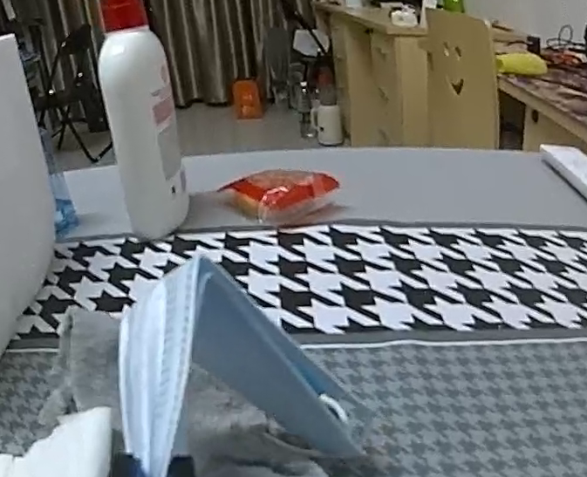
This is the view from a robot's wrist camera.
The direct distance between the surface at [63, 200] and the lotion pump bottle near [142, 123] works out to 10.8 cm.
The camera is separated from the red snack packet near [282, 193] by 37.6 cm.
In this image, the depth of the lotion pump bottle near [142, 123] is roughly 33.2 cm.
